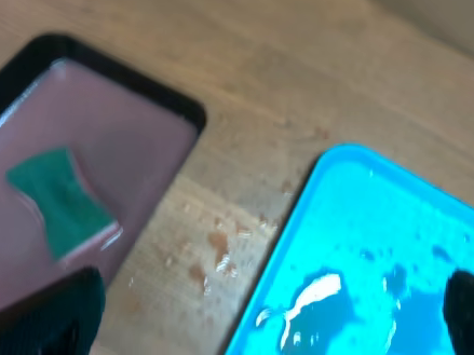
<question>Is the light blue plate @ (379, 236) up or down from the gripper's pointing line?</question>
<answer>down</answer>
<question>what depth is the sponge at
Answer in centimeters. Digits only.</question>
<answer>28.8</answer>
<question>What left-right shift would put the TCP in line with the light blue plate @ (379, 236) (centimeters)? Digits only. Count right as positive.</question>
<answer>11.2</answer>
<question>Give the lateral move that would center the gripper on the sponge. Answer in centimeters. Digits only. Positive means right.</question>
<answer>-16.1</answer>
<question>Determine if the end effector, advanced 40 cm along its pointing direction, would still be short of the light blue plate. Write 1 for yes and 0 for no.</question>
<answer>0</answer>
